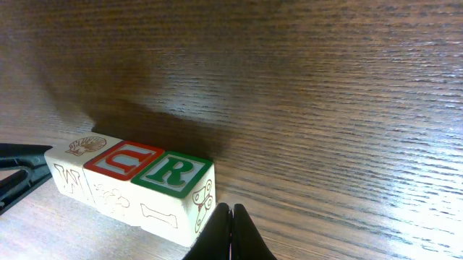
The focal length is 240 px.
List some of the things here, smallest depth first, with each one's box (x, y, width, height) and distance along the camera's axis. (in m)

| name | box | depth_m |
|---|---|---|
| wooden alphabet block | [132, 152, 84, 94] | 0.100 |
| wooden alphabet block | [84, 141, 80, 84] | 0.110 |
| wooden alphabet block | [45, 132, 77, 75] | 0.120 |

